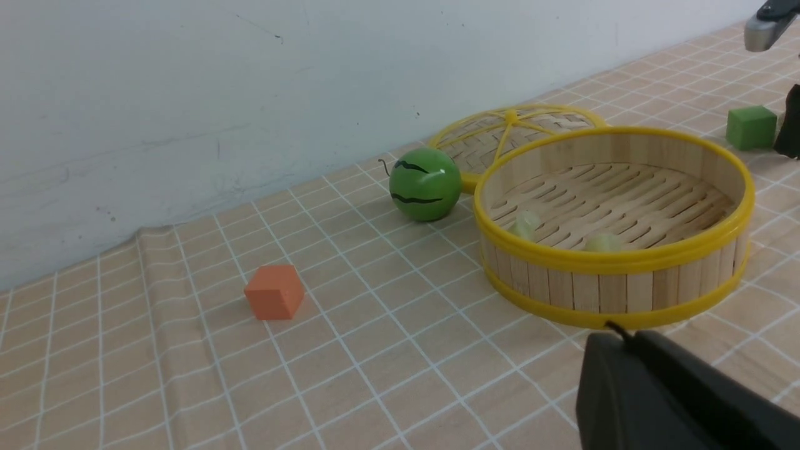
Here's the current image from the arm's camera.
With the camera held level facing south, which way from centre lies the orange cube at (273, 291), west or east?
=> east
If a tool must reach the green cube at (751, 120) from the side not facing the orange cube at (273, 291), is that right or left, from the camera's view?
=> right
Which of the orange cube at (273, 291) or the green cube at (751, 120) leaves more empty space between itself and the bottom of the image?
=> the green cube
